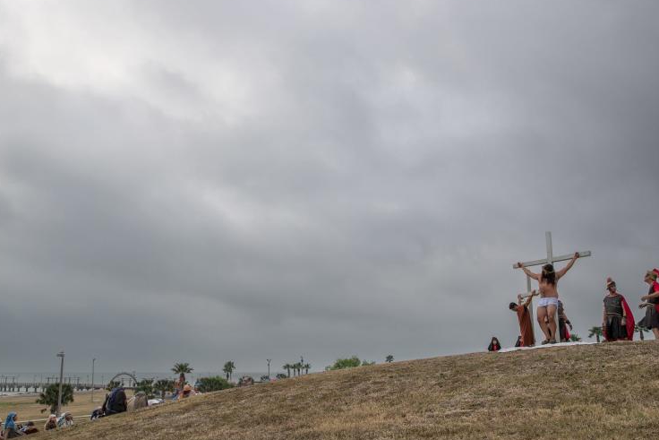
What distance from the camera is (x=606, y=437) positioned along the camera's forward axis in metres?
9.44

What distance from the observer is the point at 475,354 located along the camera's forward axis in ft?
67.4

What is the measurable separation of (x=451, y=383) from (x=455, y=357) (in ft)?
16.0

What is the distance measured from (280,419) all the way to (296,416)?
1.46ft

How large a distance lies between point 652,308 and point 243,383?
68.4 ft

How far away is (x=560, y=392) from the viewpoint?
1277 centimetres

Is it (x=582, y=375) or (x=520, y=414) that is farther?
(x=582, y=375)

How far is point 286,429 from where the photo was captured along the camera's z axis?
14305 millimetres

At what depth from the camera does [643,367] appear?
13.5 meters

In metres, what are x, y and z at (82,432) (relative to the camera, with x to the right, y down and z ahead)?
(-8.54, 7.34, 19.98)

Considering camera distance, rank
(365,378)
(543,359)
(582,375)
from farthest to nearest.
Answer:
(365,378)
(543,359)
(582,375)

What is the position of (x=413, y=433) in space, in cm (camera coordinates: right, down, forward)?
(168, 428, 1170)

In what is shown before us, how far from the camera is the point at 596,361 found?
15.0 meters

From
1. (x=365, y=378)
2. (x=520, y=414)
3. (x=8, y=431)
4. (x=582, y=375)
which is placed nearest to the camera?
(x=520, y=414)

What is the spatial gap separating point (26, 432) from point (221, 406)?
10840 mm

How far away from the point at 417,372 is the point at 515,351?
3.28m

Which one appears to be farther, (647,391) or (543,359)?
(543,359)

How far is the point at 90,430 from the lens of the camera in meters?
20.0

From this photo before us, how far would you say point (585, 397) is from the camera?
1210 centimetres

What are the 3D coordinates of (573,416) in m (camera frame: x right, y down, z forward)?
(4.59, 3.68, 10.95)

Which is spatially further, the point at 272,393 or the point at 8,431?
the point at 8,431

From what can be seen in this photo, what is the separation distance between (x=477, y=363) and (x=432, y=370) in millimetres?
1473

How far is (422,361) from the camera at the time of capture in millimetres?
21565
